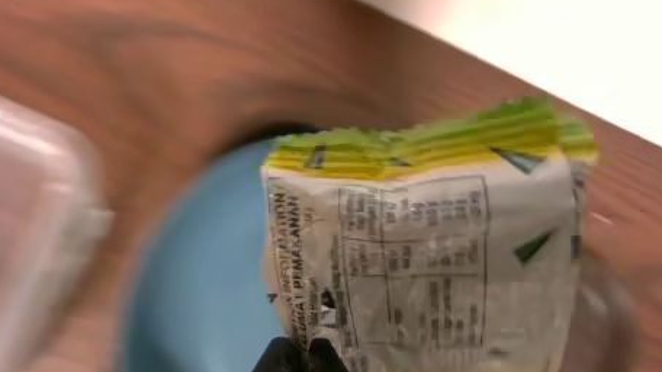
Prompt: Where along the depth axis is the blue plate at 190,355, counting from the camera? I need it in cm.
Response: 25.1

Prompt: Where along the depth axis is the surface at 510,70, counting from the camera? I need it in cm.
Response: 34.1

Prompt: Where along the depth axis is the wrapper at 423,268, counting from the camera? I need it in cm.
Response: 10.4

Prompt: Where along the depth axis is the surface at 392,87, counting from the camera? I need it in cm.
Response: 32.0

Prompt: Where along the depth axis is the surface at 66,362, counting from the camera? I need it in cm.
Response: 23.9

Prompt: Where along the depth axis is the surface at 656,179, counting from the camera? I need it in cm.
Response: 36.7

